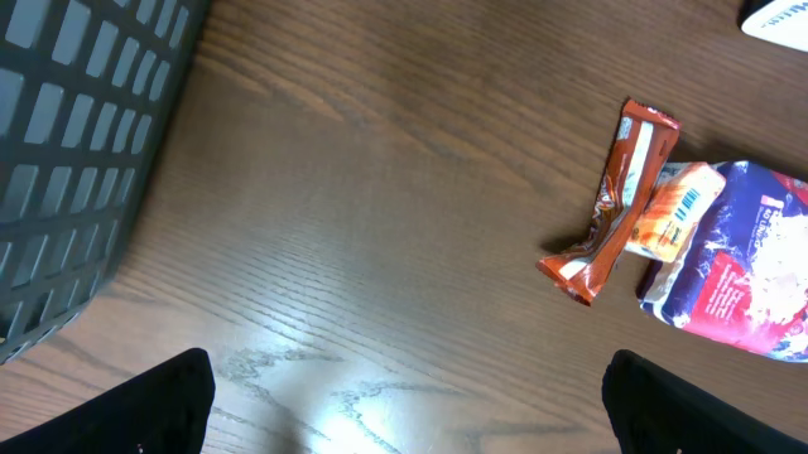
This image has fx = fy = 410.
[request] distance left right from fingers to the packet located at x=578, y=269, in centimetres? A rough figure will do. Return JSON. Count right as positive.
[reply] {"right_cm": 13}
[request] How far should the end effector advance along its axis to be level with the packet located at x=578, y=269, in centimetres? A rough figure will do. Return JSON.
[reply] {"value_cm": 20}
